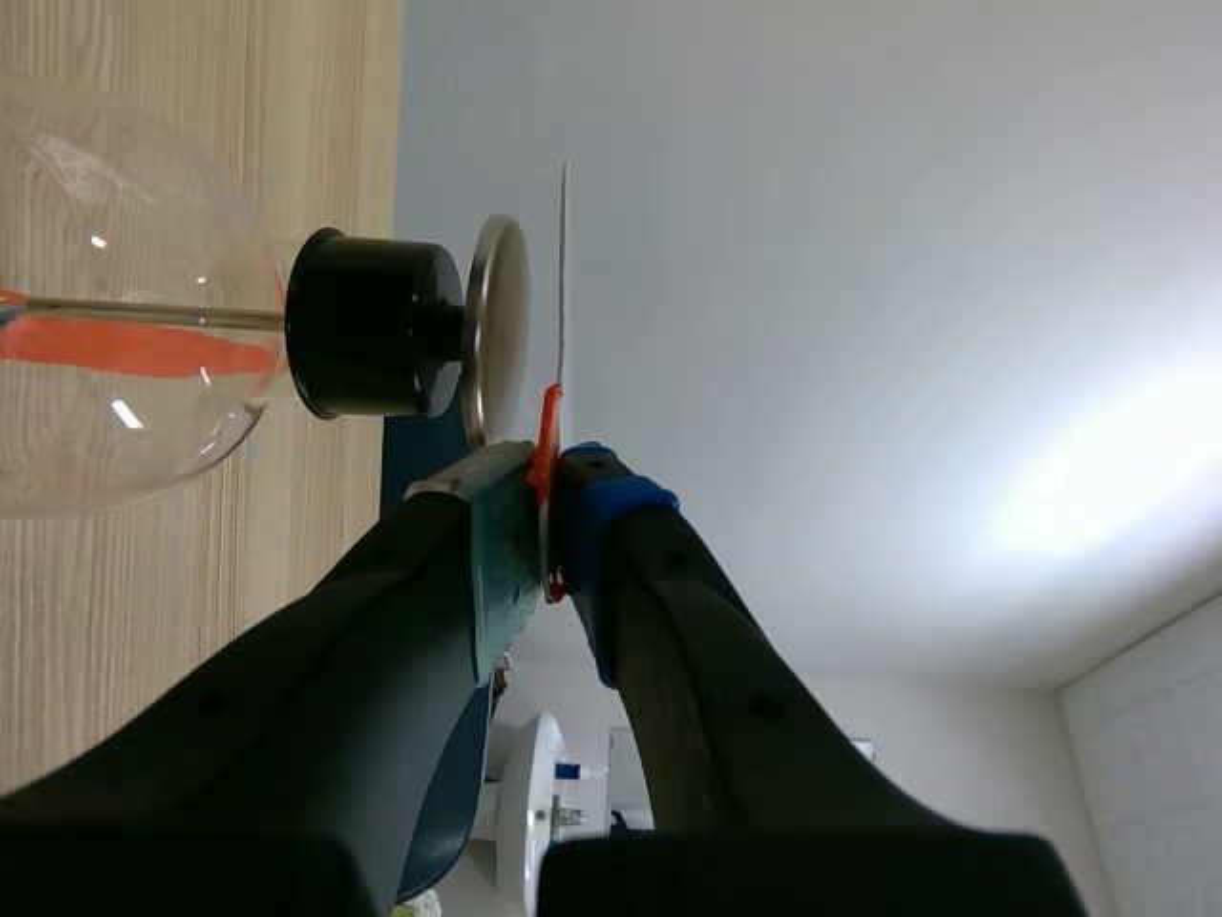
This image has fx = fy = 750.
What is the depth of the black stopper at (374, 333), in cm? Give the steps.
Actual size ≈ 3.6 cm
Edge pixels: (374, 239), (374, 415)
Apparent size = 415 - 239 = 176 px
Depth = focal length * actual size / apparent size = 750 * 3.6 / 176 = 15.3 cm
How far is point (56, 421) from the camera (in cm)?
13.5
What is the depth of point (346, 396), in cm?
14.9
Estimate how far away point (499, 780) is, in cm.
228.8
